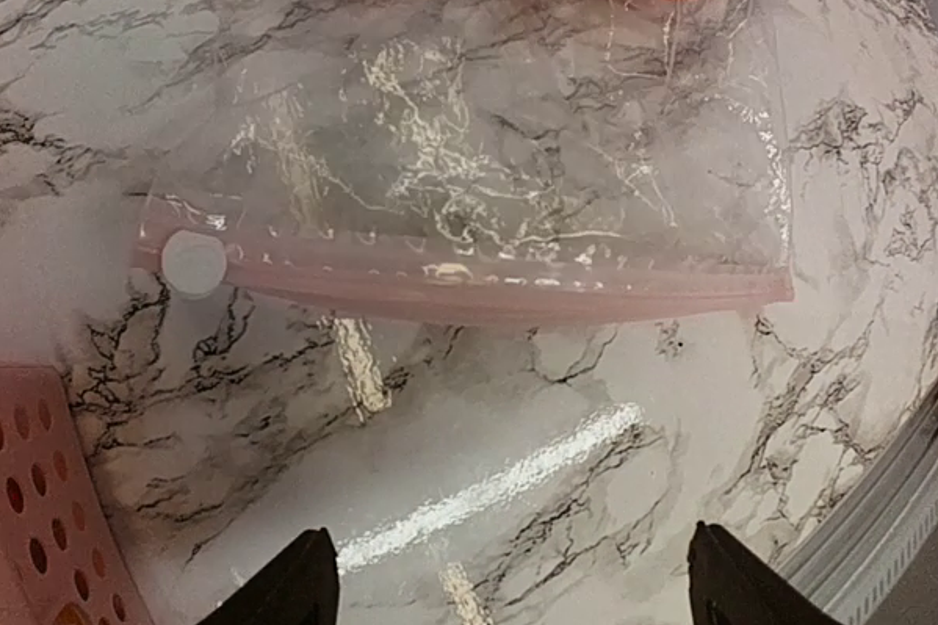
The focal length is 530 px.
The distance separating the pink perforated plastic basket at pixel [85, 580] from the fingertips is 11.1 centimetres.
